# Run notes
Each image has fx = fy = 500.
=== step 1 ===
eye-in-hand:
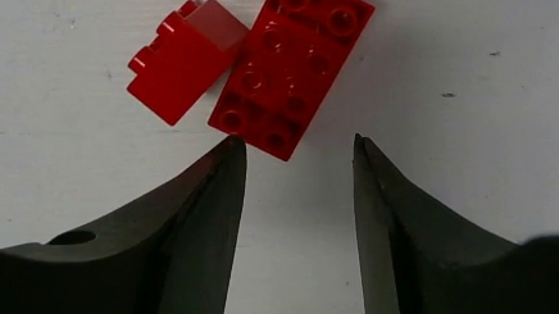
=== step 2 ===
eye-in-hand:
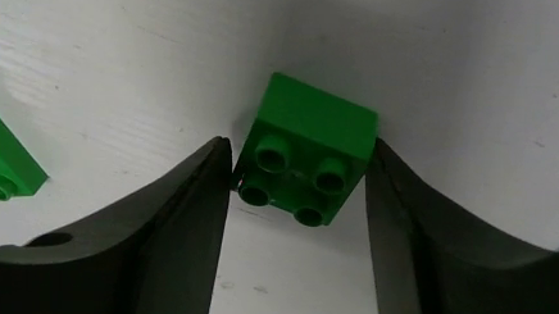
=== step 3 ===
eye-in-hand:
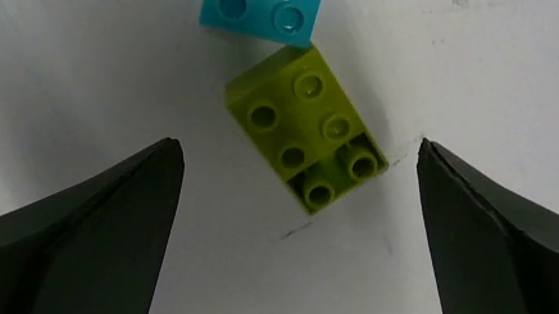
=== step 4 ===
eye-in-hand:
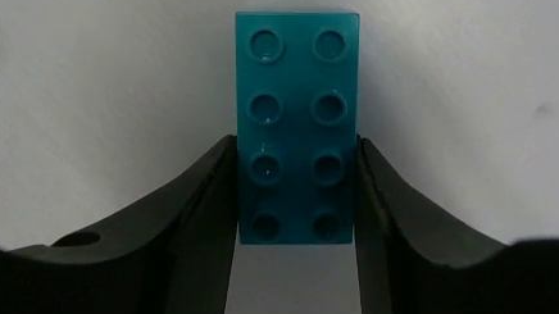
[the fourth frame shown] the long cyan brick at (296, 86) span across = 3.1 centimeters.
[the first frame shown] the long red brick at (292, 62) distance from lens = 16.3 centimeters.
